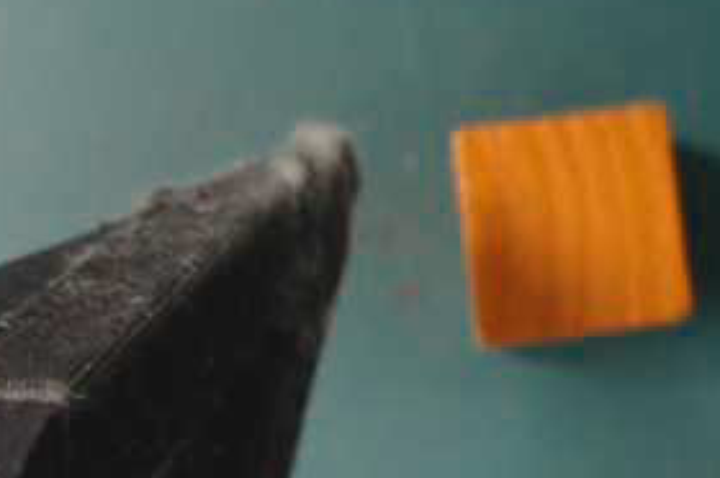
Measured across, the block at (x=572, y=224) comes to 1.0 inches.
